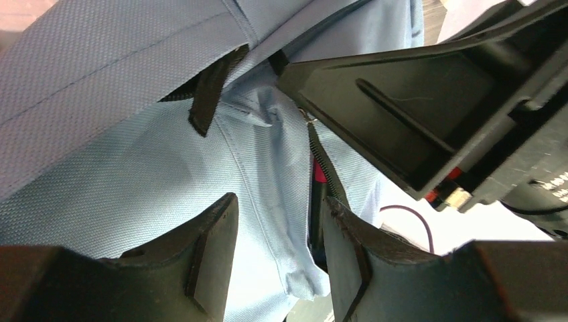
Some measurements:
Find the depth of point (304, 43). [cm]
~17.6 cm
What is the true 3D distance from the bag located at (268, 222) to point (108, 46), in cm?
~15.4 cm
Given 30 cm, is point (198, 56) nearer the camera than that? Yes or no?
yes
Relative to the camera, is the bag located at (268, 222) farther off than point (362, 69)? Yes or no?
yes
Can you tell how far point (372, 231) is from the camera, in cm?
~9.3 cm
Less than 24 cm from the camera: is that where point (108, 46) is? Yes or no?
yes
How far off is point (160, 66) from whoever took this picture, in cm?
~10.7 cm
Looking at this photo, what's the depth of point (489, 139), in cm?
~12.0 cm
